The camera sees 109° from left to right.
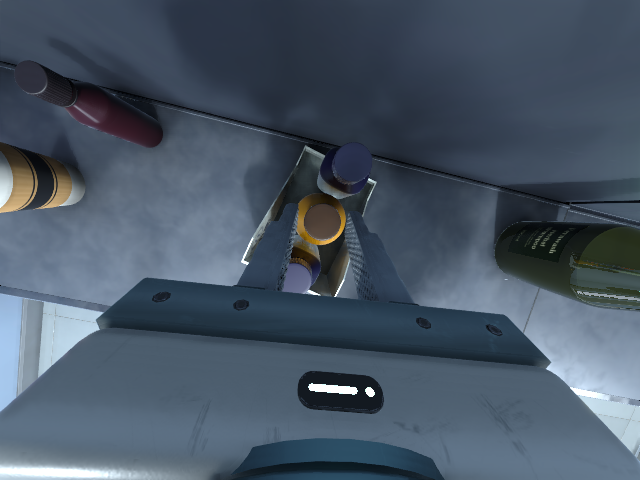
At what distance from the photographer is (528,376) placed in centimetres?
6.0

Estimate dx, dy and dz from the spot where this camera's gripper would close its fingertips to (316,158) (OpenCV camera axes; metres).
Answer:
(-0.007, -0.100, 0.124)

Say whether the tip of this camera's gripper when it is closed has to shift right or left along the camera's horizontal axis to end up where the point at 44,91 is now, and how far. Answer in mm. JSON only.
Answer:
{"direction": "left", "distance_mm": 228}

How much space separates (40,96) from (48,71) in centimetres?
2.1

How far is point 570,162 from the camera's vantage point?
22.2cm

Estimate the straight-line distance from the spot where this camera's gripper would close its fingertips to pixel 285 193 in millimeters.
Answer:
141

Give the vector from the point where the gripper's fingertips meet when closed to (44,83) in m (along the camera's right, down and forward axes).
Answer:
(-0.225, -0.108, -0.023)

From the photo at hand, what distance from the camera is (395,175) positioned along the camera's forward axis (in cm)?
34.1

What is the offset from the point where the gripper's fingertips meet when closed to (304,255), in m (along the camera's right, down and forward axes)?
(-0.018, 0.034, 0.027)

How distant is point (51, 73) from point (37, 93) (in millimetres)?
20

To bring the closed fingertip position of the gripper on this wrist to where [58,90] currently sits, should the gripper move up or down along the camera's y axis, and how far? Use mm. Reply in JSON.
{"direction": "up", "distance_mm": 109}

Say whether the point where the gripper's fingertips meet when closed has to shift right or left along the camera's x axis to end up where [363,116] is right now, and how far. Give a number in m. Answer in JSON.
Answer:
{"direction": "right", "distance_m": 0.041}

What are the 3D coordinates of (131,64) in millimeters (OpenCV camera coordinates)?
(-188, -175, 228)

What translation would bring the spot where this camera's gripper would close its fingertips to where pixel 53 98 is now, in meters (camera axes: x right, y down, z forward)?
(-0.230, -0.103, -0.012)

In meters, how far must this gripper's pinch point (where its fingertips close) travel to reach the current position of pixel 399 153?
0.178

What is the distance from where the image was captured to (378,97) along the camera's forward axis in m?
0.185

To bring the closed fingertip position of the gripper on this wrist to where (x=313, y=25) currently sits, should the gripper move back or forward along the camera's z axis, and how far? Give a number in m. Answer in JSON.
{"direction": "back", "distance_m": 0.080}

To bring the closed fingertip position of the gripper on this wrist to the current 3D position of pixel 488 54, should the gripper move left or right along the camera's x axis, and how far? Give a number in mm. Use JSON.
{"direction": "right", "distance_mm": 87}

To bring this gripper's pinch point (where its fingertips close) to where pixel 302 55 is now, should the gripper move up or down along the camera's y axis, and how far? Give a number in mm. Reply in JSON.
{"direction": "up", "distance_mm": 107}

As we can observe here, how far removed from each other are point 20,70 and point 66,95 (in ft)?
0.086
